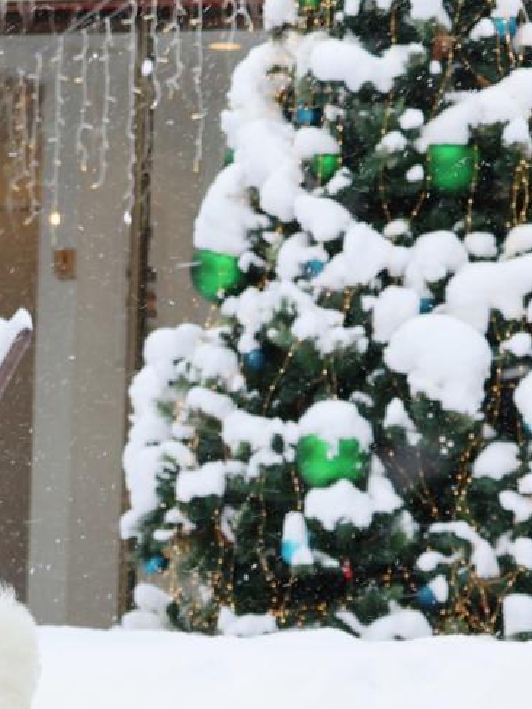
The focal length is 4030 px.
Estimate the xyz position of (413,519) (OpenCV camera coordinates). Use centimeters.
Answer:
(39, 43, 1057)

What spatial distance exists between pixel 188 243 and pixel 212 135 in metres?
0.54

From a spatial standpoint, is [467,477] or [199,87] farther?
[199,87]

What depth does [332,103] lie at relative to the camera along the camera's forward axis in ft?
36.3

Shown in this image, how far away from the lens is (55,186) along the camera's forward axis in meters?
20.2

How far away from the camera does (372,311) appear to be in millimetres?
10701

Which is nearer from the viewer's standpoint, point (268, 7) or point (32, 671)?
point (32, 671)

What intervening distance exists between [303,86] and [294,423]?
98 cm

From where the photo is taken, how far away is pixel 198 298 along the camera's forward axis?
63.5 ft

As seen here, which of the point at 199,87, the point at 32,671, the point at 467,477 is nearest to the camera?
the point at 32,671

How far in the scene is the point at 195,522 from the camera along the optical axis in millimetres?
11135

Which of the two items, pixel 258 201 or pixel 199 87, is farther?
pixel 199 87

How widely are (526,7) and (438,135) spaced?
49 centimetres

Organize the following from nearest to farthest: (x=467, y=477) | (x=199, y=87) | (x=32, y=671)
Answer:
1. (x=32, y=671)
2. (x=467, y=477)
3. (x=199, y=87)

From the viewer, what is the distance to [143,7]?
746 inches

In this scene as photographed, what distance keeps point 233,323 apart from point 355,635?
49.3 inches

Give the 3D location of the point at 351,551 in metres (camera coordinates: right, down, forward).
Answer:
(0.22, 0.52, 10.60)

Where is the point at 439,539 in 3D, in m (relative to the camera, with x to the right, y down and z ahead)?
(0.45, 0.48, 10.43)

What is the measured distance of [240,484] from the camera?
35.8 feet

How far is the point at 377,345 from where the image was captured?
10.8 m

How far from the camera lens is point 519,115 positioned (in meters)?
10.6

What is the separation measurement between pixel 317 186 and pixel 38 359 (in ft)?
30.5

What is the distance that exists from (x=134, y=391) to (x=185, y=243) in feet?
25.5
